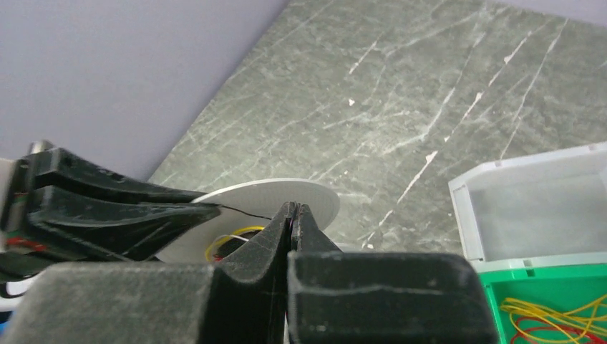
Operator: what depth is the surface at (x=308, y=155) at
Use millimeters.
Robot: 571 millimeters
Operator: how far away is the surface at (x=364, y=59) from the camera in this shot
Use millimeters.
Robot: 592 millimeters
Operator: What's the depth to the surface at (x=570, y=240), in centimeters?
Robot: 36.9 centimeters
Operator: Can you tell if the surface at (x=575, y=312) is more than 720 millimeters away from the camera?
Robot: no
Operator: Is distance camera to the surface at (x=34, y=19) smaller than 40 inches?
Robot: yes
